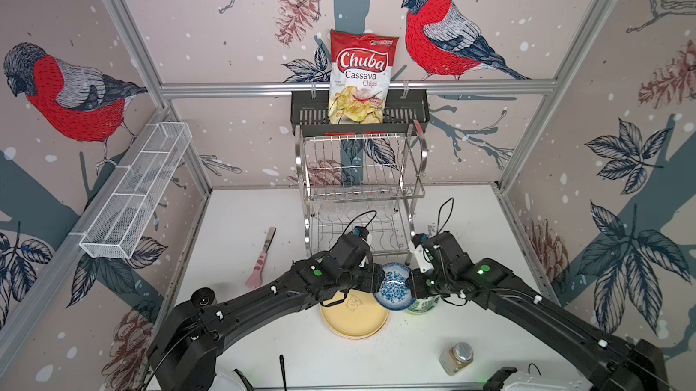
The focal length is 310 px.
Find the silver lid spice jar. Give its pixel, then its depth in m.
(456, 358), 0.727 m
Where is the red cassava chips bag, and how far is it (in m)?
(360, 63), 0.843 m
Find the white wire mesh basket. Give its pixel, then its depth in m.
(115, 230), 0.713 m
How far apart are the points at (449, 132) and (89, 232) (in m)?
1.072
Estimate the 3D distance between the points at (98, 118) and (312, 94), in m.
0.545
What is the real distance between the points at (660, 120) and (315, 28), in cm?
82.1
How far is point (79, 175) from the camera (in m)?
0.694
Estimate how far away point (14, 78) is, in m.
0.554
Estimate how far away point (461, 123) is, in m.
1.084
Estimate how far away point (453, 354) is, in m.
0.738
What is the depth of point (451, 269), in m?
0.610
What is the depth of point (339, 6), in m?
0.821
